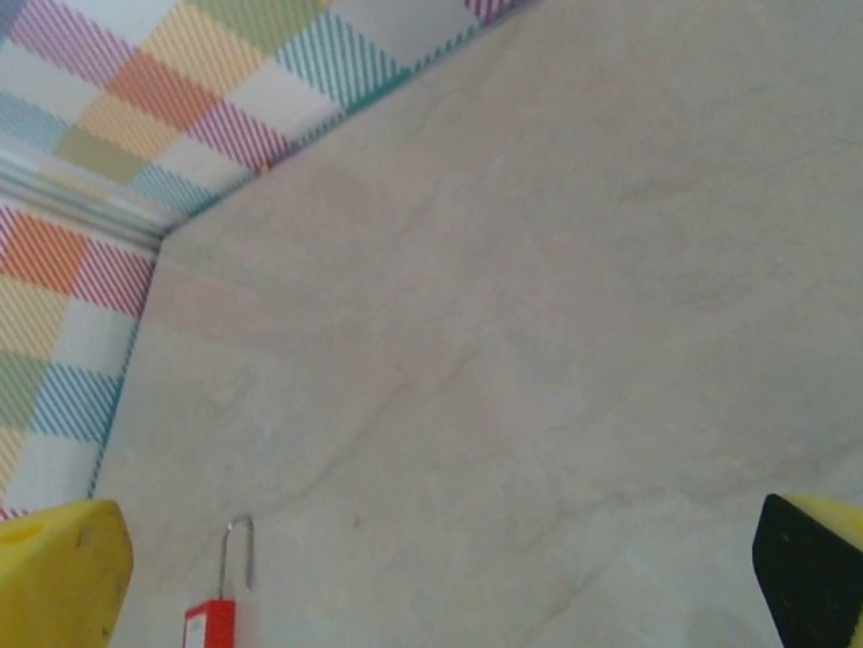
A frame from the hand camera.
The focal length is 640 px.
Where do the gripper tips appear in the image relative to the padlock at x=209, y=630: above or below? In the image, the gripper tips are above the padlock at x=209, y=630.
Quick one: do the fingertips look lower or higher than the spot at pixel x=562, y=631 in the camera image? The fingertips are higher in the camera image.
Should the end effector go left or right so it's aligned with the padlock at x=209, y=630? Left, judging by the image.
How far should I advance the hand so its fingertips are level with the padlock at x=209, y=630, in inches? 8.9 in more.
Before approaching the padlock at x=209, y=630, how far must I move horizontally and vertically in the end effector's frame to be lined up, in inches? Go 6.3 in left and 13.4 in down.
